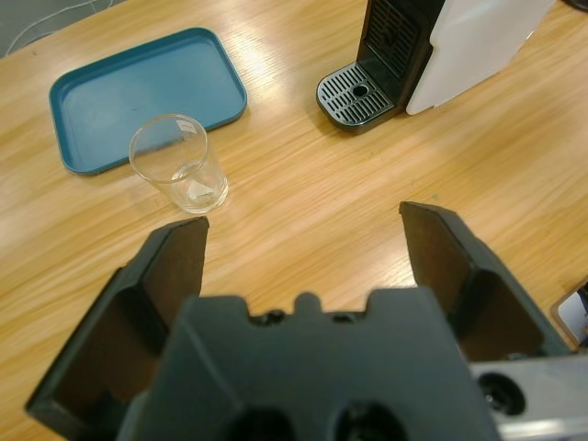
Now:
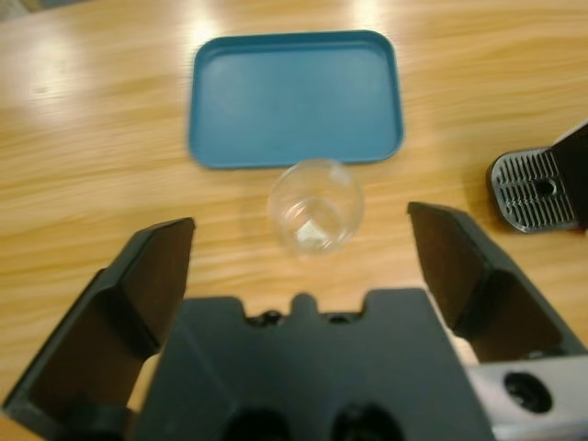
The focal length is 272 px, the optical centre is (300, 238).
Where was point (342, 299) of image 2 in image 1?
[244, 232]
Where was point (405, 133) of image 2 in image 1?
[247, 92]
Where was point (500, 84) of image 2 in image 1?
[308, 35]
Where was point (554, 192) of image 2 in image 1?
[368, 91]
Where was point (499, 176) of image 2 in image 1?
[323, 95]
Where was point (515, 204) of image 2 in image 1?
[342, 109]
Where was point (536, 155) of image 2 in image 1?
[345, 71]
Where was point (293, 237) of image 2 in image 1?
[185, 199]
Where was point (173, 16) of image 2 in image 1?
[25, 72]
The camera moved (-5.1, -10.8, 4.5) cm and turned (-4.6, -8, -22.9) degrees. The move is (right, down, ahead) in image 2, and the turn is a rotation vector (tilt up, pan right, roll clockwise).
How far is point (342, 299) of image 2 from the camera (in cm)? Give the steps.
Same point in image 1: (244, 232)
Lens distortion: small
Without the rotation = (244, 232) rotated by (4.6, 8, 22.9) degrees = (292, 197)
Parallax in y = 197 − 299 = -102 px
Pixels from centre = 197 − 238 = -41 px
Depth = (focal length × move down − pixels from centre × move ahead) / parallax = (272 × (-10.8) − (-41) × 4.5) / (-102) = (-2937.6 − (-184.5)) / (-102) = -2753.1 / (-102) = 27.0 cm
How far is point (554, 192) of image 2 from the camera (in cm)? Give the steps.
Same point in image 1: (368, 91)
Lens distortion: small
Without the rotation = (368, 91) rotated by (4.6, 8, 22.9) degrees = (477, 103)
Parallax in y = 103 − 192 = -89 px
Pixels from centre = 103 − 238 = -135 px
Depth = (focal length × move down − pixels from centre × move ahead) / parallax = (272 × (-10.8) − (-135) × 4.5) / (-89) = (-2937.6 − (-607.5)) / (-89) = -2330.1 / (-89) = 26.2 cm
